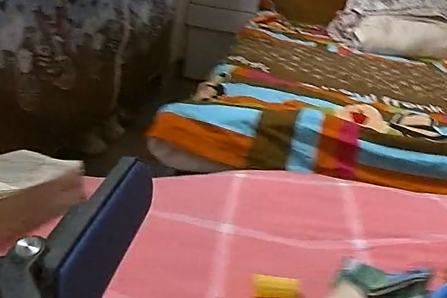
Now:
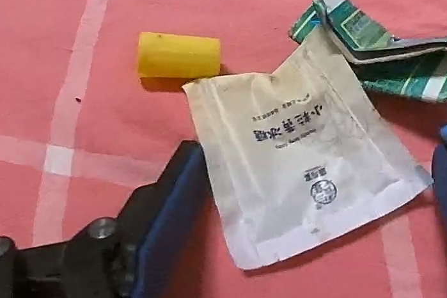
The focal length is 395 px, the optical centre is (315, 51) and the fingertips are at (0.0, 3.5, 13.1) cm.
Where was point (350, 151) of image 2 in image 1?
out of view
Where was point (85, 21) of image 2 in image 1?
[214, 262]
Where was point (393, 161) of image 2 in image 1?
out of view
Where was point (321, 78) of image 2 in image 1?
out of view
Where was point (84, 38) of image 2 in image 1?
[215, 271]
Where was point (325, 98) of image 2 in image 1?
out of view
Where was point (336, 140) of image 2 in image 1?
out of view
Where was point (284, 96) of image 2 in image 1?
out of view
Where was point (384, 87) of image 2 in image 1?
out of view
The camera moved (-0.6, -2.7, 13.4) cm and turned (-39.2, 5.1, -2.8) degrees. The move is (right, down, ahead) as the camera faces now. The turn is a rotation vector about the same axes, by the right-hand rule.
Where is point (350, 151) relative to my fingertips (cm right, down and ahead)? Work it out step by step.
Same point in image 1: out of view, so can't triangulate
Estimated depth: about 11.9 cm
Right of the camera = (x - centre x) * depth / focal length = (350 - 315) * 11.9 / 395 = 1.1 cm
Down from the camera = (y - centre y) * depth / focal length = (151 - 51) * 11.9 / 395 = 3.0 cm
From the fingertips = (right, down, depth) - fingertips = (1.1, 3.0, 11.9) - (0.0, 3.5, 13.1) = (1.1, -0.5, -1.2) cm
Is that point where the fingertips would close? yes
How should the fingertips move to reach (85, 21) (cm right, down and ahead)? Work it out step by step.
Same point in image 1: (214, 262)
Lens distortion: too large to triangulate
Estimated depth: about 13.6 cm
Right of the camera: about -9.1 cm
Down from the camera: about -1.2 cm
From the fingertips = (right, down, depth) - fingertips = (-9.1, -1.2, 13.6) - (0.0, 3.5, 13.1) = (-9.1, -4.7, 0.5) cm
Is that point where the fingertips would close? no
